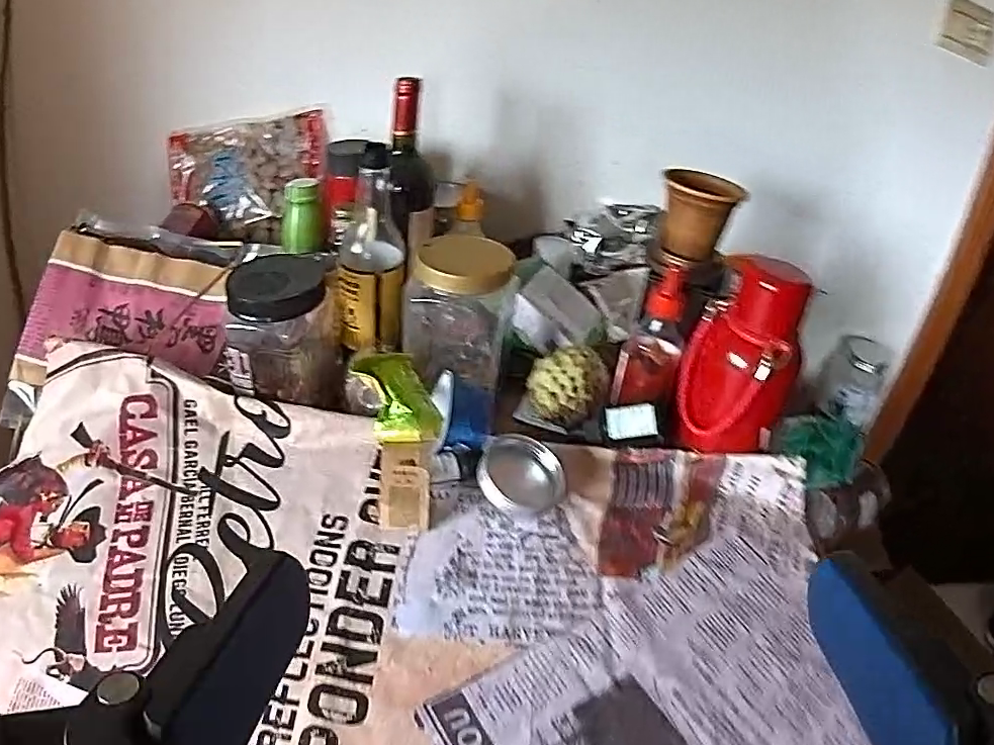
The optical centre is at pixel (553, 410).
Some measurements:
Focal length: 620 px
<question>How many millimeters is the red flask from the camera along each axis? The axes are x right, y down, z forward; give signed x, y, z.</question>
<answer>(163, -29, 519)</answer>
